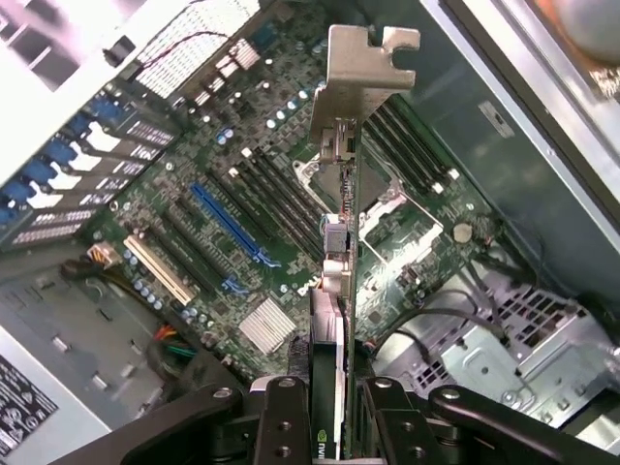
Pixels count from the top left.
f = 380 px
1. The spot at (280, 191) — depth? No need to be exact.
The range from the camera to the spot at (280, 191) is 37 centimeters.
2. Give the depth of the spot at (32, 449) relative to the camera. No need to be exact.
The range from the camera to the spot at (32, 449) is 25 centimeters.
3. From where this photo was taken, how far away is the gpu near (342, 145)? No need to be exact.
The z-distance from the camera to the gpu near (342, 145) is 13 centimeters.
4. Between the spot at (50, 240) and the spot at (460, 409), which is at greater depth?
Between the spot at (50, 240) and the spot at (460, 409), the greater distance from the camera belongs to the spot at (50, 240).
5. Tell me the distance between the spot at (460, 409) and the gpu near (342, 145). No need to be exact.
distance from the spot at (460, 409) to the gpu near (342, 145) is roughly 9 centimeters
